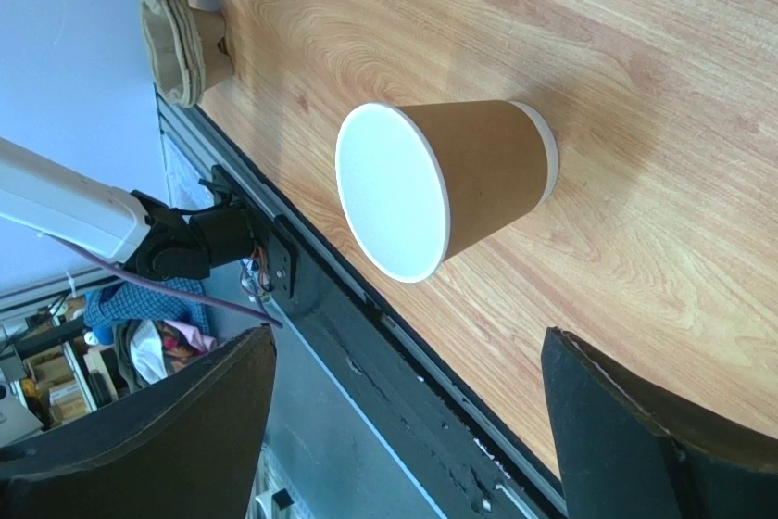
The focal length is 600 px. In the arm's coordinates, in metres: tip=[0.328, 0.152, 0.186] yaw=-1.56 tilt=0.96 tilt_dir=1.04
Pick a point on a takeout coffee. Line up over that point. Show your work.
Takeout coffee: at (449, 190)
Spot straight below the gripper: (733, 194)
Gap right in the image ~ -0.081 m
Gap up in the image ~ -0.001 m
Image right, in the arm's axes = (cos(yaw), sin(yaw)) = (cos(-1.56), sin(-1.56)) = (0.011, -1.000)
Image up, in the arm's axes = (-sin(yaw), cos(yaw)) = (1.000, 0.011)
Move = gap right * image right + gap up * image up = -0.081 * (0.011, -1.000) + (-0.001) * (1.000, 0.011) = (-0.002, 0.081) m
Target = tip + move = (0.328, 0.152) + (-0.002, 0.081) = (0.326, 0.233) m
Length of the move = sqrt((-0.002)**2 + 0.081**2) = 0.081 m
Lined up before the move (within 0.02 m)? 0.081 >= 0.02, so no
